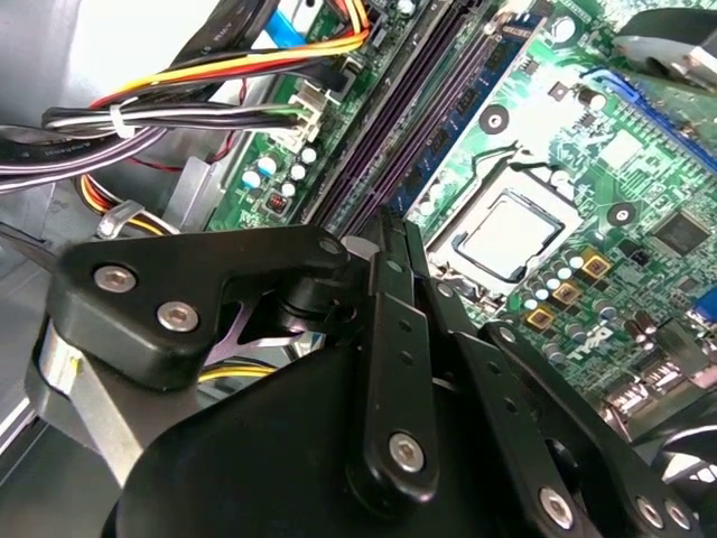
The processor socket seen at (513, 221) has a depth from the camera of 19.7 centimetres.
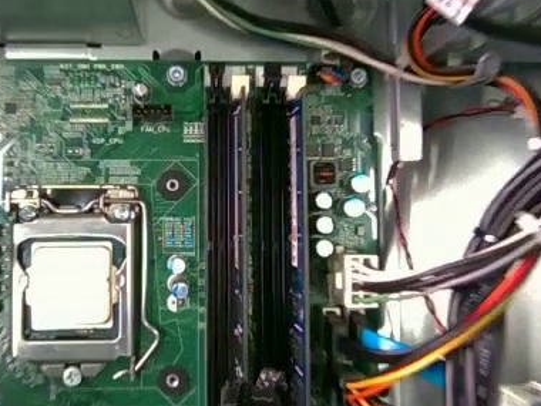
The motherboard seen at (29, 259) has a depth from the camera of 21.3 centimetres.
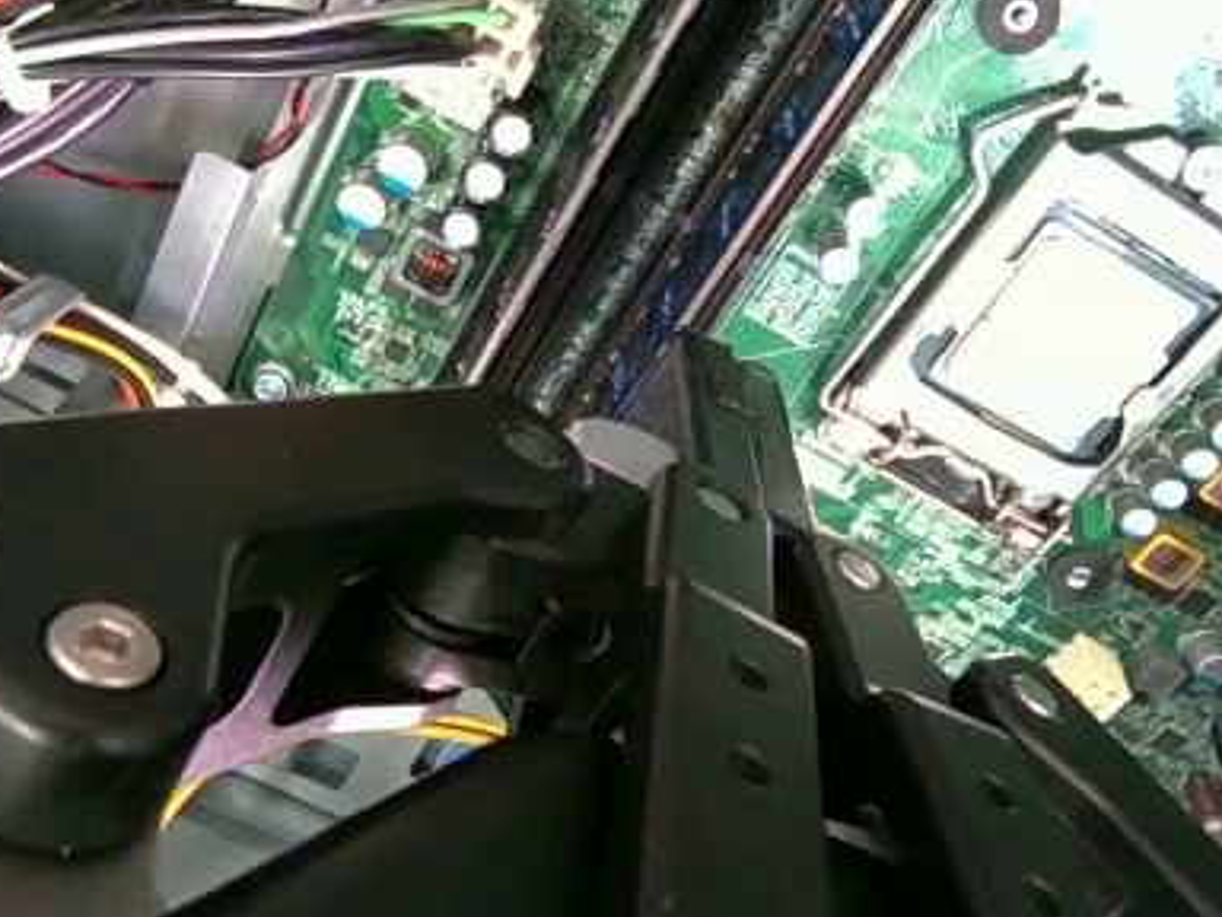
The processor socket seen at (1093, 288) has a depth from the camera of 20.2 centimetres.
